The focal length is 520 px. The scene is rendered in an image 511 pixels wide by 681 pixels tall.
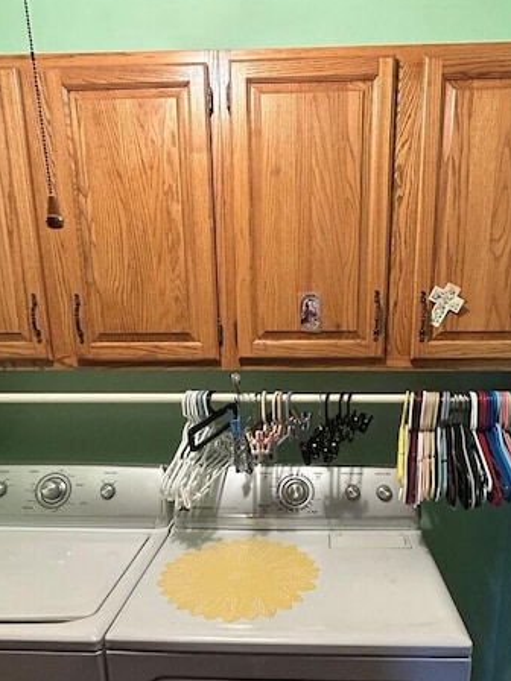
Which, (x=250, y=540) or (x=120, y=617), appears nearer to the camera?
(x=120, y=617)

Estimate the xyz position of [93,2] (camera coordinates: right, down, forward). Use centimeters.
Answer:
(-50, -103, 195)

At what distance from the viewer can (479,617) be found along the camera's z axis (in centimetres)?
190

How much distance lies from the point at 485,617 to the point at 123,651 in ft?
5.09

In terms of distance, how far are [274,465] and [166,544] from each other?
43 cm

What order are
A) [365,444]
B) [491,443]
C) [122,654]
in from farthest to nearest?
[365,444]
[491,443]
[122,654]

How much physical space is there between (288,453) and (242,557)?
0.52 metres

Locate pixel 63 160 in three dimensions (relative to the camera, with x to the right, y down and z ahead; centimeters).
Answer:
(-52, -47, 161)

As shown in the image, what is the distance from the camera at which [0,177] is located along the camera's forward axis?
164cm

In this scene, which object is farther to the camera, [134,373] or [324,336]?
[134,373]

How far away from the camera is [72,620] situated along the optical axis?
3.84 feet

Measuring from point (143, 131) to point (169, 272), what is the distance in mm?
370

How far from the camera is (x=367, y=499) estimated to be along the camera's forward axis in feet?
5.28

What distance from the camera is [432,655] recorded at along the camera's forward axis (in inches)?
40.1

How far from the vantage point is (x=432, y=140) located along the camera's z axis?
1.48 meters

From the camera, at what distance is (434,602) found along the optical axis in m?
1.17

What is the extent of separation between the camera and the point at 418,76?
1483mm

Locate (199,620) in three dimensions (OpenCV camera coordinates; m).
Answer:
(-0.13, 0.68, 1.14)

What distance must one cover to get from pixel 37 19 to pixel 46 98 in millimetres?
526

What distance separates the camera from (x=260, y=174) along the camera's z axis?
1548mm

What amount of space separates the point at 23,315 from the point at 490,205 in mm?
1382

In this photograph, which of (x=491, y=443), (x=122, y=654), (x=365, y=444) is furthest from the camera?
(x=365, y=444)

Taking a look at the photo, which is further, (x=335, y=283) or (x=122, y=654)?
(x=335, y=283)
